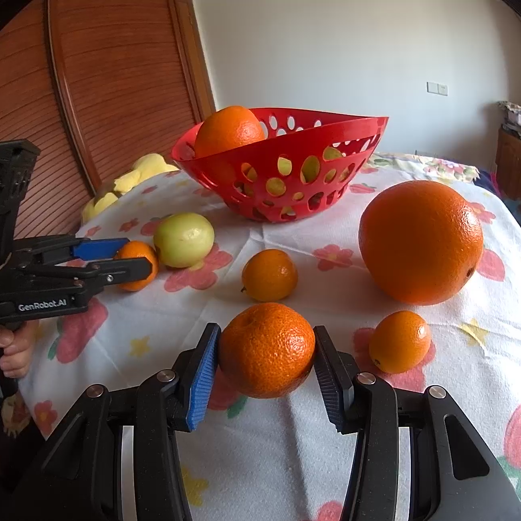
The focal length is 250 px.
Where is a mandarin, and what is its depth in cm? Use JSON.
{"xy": [267, 348], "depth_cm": 9.1}
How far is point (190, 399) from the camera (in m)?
0.069
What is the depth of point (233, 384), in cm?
9.7
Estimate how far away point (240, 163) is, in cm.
16.4
